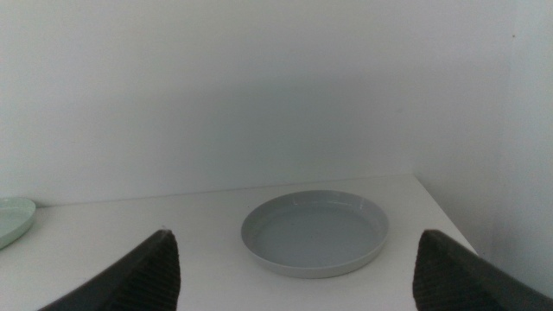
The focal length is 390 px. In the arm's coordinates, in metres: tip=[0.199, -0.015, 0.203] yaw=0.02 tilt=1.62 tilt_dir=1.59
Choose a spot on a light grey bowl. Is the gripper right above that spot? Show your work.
Light grey bowl: at (315, 231)
Going straight down, the gripper lands: below the image
Gap right in the image ≈ 0.024 m
Gap up in the image ≈ 0.356 m
Image right, in the arm's axes = (cos(yaw), sin(yaw)) = (cos(0.02), sin(0.02)) = (1.000, 0.020)
Image up, in the arm's axes = (-sin(yaw), cos(yaw)) = (-0.020, 1.000)
Move = gap right * image right + gap up * image up = 0.024 * (1.000, 0.020) + 0.356 * (-0.020, 1.000) = (0.017, 0.356) m
Target = tip + move = (0.199, -0.015) + (0.017, 0.356) = (0.216, 0.341) m
Distance to move = sqrt(0.017^2 + 0.356^2) = 0.356 m
Lined up (within 0.02 m)? 0.356 >= 0.02, so no
